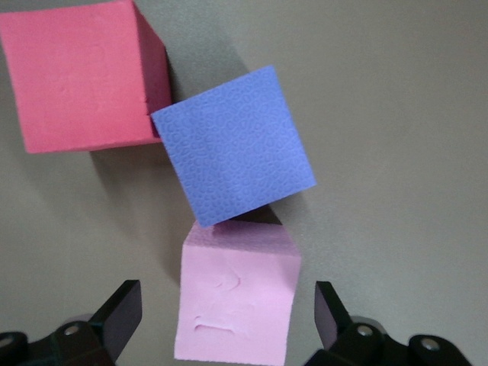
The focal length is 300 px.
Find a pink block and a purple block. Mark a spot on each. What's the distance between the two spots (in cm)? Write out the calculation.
Pink block: pixel (237, 298), depth: about 15.0 cm
Purple block: pixel (232, 157), depth: about 14.0 cm
Offset in the image plane: about 7.1 cm
Depth offset = 15.0 - 14.0 = 1.0 cm
Total distance = sqrt(offset in the image plane^2 + depth offset^2) = sqrt(7.1^2 + 1.0^2) = 7.2 cm
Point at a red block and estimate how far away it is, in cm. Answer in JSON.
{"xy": [80, 72], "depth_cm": 13.2}
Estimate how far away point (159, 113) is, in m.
0.136
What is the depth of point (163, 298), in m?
0.211
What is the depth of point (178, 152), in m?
0.139
